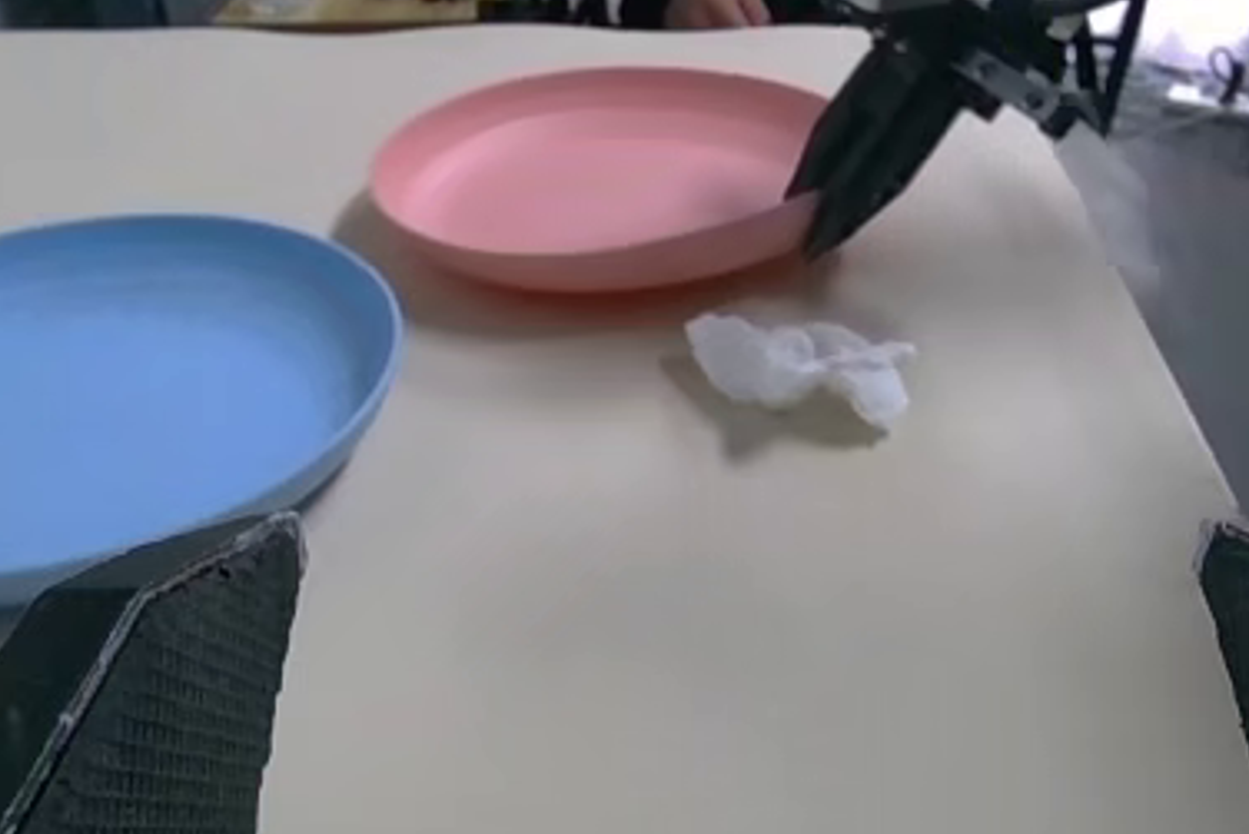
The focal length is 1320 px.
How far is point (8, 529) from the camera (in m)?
0.33
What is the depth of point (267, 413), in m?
0.37
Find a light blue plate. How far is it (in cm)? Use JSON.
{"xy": [24, 407], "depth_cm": 37.7}
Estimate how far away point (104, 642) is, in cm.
7.2
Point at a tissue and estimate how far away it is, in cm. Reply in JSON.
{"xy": [772, 367], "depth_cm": 37.0}
